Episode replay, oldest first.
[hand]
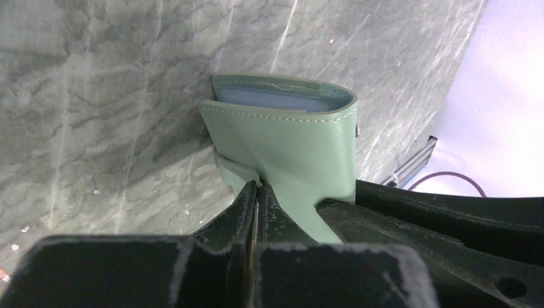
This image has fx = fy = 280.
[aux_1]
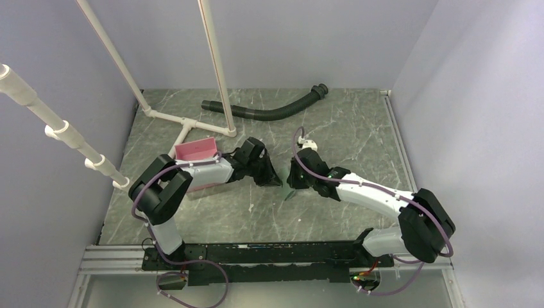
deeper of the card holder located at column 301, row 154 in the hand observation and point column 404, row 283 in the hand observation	the card holder located at column 301, row 154 in the hand observation
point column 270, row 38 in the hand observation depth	6 inches
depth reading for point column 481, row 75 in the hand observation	20 inches
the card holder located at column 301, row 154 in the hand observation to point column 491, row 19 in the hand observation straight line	21 inches
